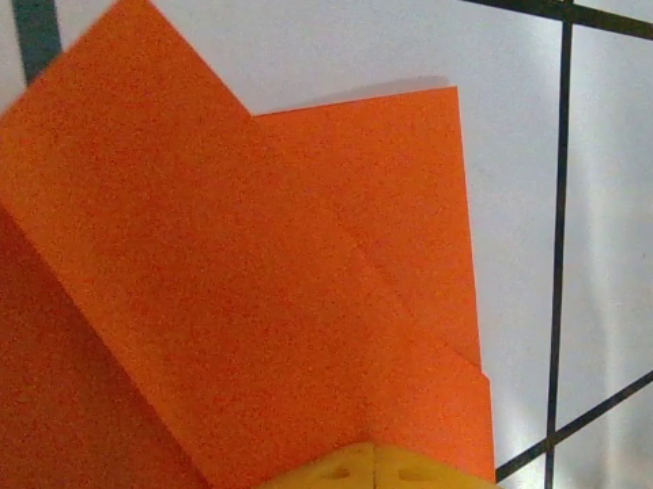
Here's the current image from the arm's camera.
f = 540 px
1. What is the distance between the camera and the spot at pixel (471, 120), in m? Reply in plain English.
The z-distance from the camera to the spot at pixel (471, 120) is 0.099 metres.
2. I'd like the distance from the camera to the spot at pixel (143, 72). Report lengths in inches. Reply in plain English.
The spot at pixel (143, 72) is at a depth of 2.5 inches.
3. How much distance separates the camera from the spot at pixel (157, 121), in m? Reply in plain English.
Measured from the camera, the spot at pixel (157, 121) is 0.065 metres away.
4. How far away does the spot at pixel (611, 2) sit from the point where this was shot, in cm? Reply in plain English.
The spot at pixel (611, 2) is at a depth of 12.2 centimetres.
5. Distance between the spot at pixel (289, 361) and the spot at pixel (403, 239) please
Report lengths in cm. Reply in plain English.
A string stretched from the spot at pixel (289, 361) to the spot at pixel (403, 239) would measure 2.8 centimetres.
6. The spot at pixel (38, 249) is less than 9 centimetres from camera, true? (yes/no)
yes
